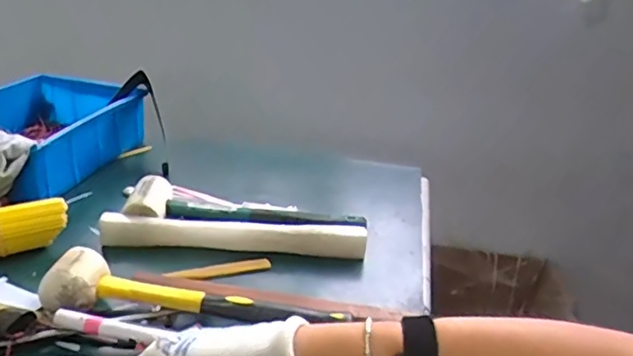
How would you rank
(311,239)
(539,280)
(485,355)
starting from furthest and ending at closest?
(539,280)
(311,239)
(485,355)

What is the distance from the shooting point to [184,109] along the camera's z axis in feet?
5.606

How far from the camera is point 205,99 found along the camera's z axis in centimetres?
168.9

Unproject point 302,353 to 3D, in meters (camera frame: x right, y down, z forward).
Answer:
(-0.008, 0.103, 0.340)

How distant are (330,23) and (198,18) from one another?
14.20 inches

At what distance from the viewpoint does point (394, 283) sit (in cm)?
65.0

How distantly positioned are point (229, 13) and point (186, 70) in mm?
232

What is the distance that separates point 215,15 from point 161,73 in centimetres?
26.7

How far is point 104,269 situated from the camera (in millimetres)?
549

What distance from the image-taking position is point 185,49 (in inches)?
65.01

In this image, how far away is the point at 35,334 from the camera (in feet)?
1.616

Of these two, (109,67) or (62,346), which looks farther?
(109,67)

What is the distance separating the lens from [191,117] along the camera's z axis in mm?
1706

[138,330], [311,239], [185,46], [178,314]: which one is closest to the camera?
[138,330]

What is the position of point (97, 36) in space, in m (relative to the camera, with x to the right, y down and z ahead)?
(-0.639, -0.412, 1.682)

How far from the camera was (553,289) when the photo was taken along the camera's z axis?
51.59 inches

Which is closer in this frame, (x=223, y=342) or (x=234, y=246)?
(x=223, y=342)

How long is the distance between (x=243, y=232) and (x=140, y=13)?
3.738ft

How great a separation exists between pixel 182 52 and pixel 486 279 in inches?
40.62

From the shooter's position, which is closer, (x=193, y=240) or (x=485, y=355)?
(x=485, y=355)

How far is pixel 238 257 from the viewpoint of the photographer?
0.672 m

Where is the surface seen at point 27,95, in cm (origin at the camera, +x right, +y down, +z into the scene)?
(-47.6, -13.6, 95.0)

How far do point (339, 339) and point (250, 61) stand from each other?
1.415 m
